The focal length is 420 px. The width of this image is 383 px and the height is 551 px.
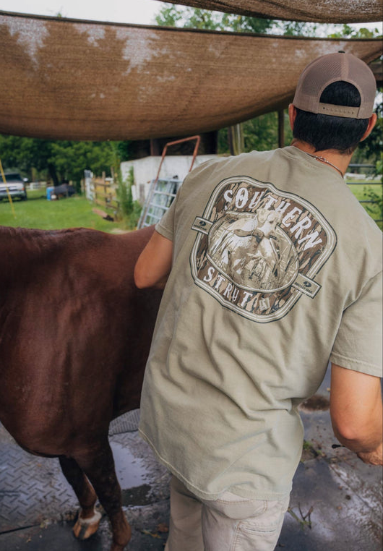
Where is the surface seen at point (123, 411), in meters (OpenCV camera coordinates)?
(-0.36, 0.71, 2.22)

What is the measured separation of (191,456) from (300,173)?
877 mm

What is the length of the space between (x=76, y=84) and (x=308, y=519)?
268 centimetres

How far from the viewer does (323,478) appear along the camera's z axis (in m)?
2.77

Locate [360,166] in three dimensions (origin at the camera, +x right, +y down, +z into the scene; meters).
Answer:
(2.95, -1.89, 7.39)

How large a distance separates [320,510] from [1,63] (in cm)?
290

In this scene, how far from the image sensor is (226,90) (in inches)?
97.0

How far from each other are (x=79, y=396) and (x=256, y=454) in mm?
945

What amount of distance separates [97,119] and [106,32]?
1.81 feet

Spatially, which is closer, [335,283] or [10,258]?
[335,283]

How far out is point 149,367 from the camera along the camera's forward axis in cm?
141

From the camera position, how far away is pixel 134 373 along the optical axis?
6.97ft

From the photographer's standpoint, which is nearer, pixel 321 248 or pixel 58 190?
pixel 321 248

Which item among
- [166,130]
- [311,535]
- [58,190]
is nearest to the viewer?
[311,535]

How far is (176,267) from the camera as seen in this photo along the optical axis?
1344 mm

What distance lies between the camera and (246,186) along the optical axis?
122 cm

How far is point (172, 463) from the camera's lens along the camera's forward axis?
133 centimetres

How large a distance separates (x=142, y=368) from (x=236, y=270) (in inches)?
44.2

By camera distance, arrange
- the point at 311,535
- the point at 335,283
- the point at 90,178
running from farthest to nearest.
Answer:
the point at 90,178 > the point at 311,535 > the point at 335,283

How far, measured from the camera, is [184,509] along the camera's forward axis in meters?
1.71

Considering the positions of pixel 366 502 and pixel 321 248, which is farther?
pixel 366 502

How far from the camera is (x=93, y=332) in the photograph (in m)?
1.93

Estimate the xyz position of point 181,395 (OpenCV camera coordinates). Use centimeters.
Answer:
(-3, 37, 129)
